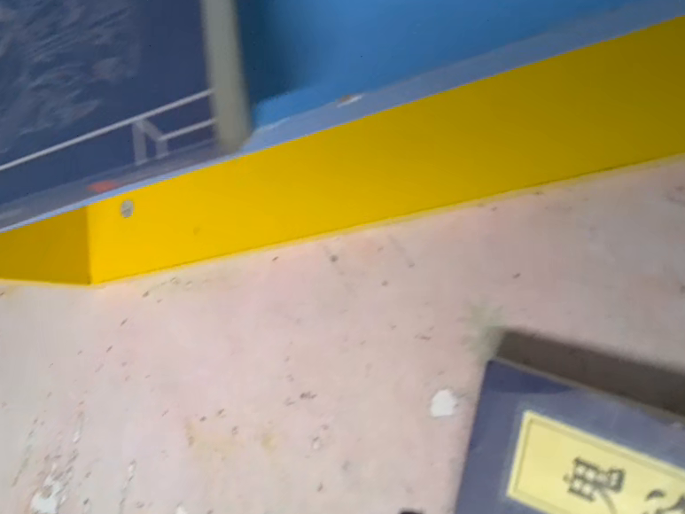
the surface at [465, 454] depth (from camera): 261 millimetres
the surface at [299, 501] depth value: 282 millimetres
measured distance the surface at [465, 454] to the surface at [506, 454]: 21 millimetres
